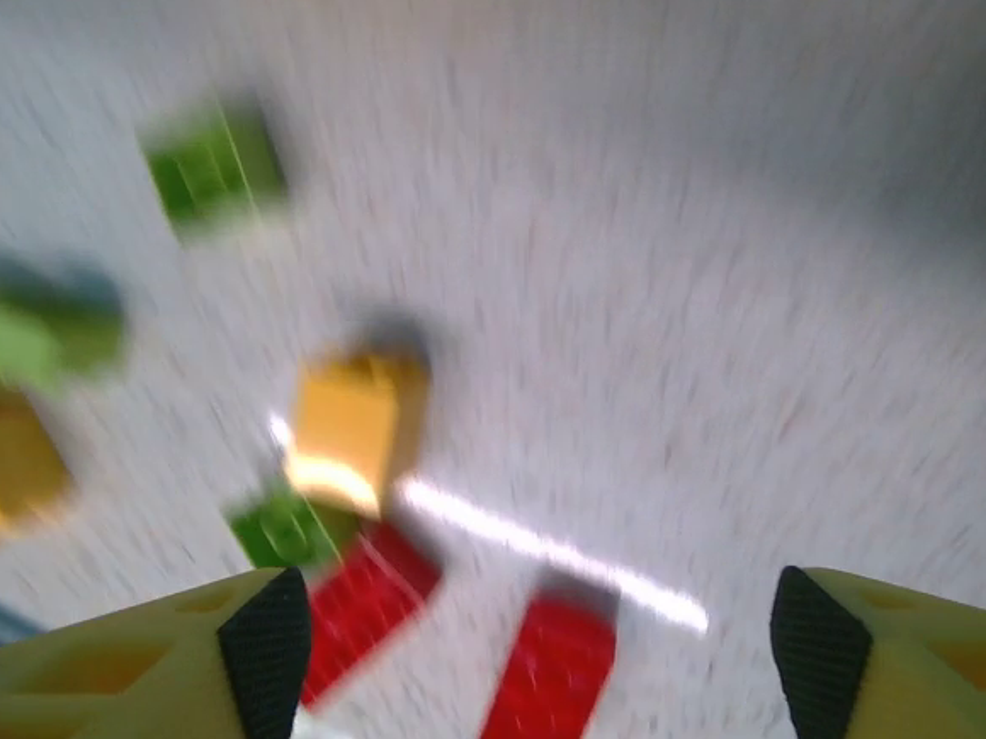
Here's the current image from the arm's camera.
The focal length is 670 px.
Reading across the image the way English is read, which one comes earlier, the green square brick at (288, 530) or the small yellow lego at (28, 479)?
the small yellow lego
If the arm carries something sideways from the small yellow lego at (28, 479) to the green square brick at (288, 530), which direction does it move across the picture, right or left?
right
